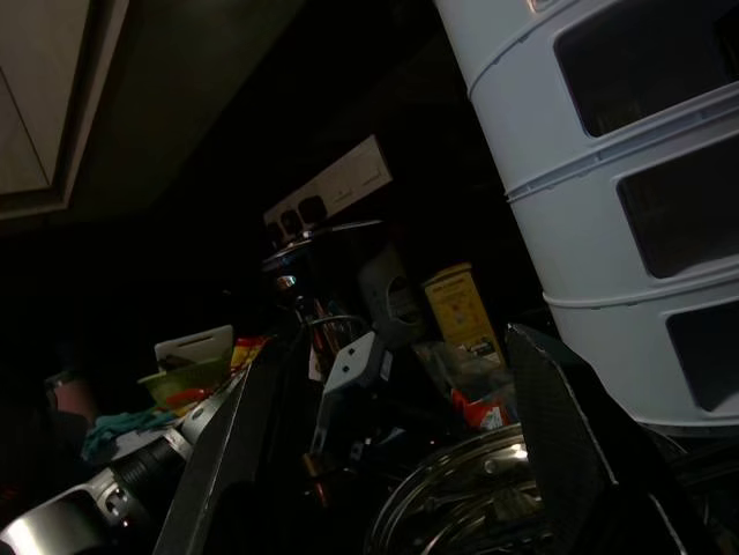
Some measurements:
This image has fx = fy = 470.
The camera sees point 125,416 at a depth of 98.7 centimeters.
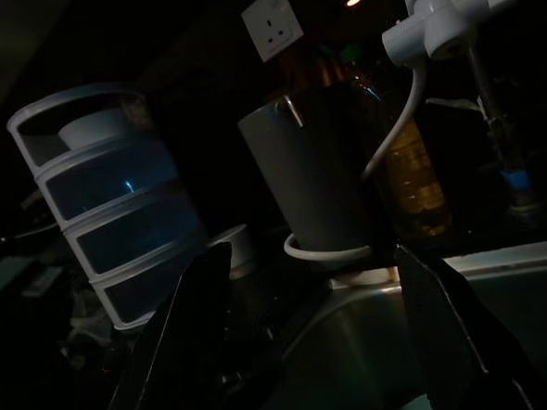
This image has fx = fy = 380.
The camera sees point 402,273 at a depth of 10.0 centimeters.
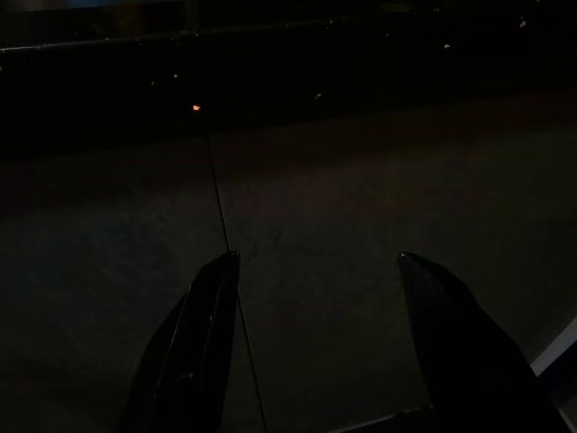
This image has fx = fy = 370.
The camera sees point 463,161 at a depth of 32.3 centimeters.
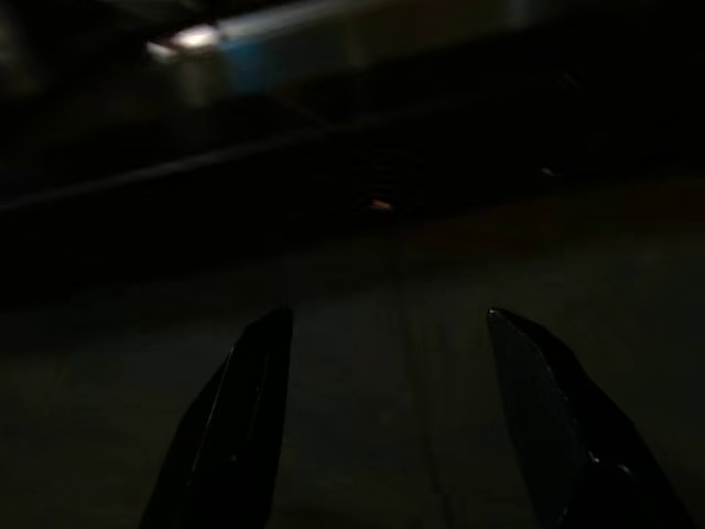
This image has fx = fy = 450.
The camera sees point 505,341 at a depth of 10.3 centimeters.
